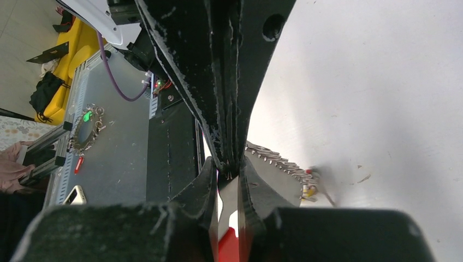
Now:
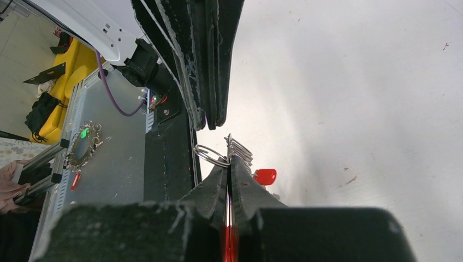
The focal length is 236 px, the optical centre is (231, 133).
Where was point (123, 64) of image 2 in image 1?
[125, 48]
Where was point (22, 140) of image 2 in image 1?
[27, 120]
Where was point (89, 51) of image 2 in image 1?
[91, 30]
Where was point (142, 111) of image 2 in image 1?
[146, 95]
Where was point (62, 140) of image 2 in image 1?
[65, 122]
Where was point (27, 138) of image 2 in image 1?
[32, 118]
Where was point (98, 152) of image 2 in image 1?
[100, 136]
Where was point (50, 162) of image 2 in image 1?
[54, 144]
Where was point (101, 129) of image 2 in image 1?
[104, 112]
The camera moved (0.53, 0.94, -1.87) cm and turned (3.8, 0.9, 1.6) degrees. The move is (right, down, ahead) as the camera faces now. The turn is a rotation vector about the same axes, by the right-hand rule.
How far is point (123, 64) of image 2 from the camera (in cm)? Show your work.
Same point in image 1: (125, 48)
Lens distortion: small
Corrected for the turn = (125, 48) rotated by (-3.8, -0.9, -1.6) degrees = (121, 68)
Parallax in y = 68 - 64 = 4 px, too small to triangulate
Depth by eye ≈ 49.7 cm
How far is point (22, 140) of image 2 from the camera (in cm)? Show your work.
Same point in image 1: (27, 120)
Lens distortion: small
Corrected for the turn = (27, 120) rotated by (-3.8, -0.9, -1.6) degrees = (21, 141)
Parallax in x = 21 - 22 = -1 px, too small to triangulate
Depth by eye ≈ 211.6 cm
